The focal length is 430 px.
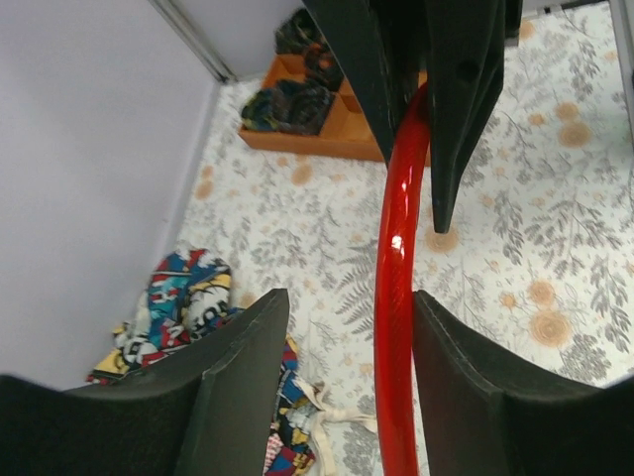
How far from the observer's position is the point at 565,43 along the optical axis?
58.9cm

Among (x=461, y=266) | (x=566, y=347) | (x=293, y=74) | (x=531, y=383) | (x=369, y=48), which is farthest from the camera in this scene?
(x=293, y=74)

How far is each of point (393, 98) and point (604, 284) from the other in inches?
16.47

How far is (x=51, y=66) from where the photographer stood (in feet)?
2.075

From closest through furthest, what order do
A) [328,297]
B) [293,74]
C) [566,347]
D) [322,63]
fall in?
[566,347]
[328,297]
[322,63]
[293,74]

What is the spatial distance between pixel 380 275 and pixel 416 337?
2.5cm

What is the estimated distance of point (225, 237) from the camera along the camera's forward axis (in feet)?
2.377

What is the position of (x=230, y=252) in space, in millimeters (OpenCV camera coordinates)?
(-139, 23, 705)

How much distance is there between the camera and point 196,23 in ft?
2.798

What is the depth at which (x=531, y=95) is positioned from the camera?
0.580 meters

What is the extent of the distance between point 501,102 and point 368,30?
536mm

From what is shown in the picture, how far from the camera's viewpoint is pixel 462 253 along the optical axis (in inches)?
20.91

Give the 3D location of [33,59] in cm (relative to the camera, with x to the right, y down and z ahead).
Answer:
(-38.5, -24.4, 61.4)

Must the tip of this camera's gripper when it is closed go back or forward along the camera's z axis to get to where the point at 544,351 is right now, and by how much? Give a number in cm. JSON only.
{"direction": "forward", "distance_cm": 29.5}

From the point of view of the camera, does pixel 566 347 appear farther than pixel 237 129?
No

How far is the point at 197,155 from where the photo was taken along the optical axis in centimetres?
84.8

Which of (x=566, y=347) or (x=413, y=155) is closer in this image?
(x=413, y=155)

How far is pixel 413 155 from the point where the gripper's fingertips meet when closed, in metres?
0.057

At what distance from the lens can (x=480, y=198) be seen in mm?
550

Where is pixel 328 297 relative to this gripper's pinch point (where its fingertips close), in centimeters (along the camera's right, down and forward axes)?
(0.6, 6.1, 44.3)

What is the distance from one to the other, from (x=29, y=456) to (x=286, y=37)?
31.96 inches

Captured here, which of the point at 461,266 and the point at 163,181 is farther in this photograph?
the point at 163,181

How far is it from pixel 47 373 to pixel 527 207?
0.675 m

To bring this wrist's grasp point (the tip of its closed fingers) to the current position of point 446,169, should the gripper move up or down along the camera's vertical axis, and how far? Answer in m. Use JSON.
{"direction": "up", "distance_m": 0.048}

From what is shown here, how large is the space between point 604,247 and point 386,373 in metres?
0.443

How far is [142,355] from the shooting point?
627 mm

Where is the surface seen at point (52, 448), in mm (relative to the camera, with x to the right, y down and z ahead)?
(-26, 21, 44)
